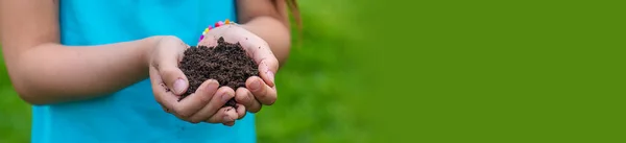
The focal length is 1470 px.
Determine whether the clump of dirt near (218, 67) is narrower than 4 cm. No.
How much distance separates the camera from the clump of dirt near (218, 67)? 159.2 cm or so.
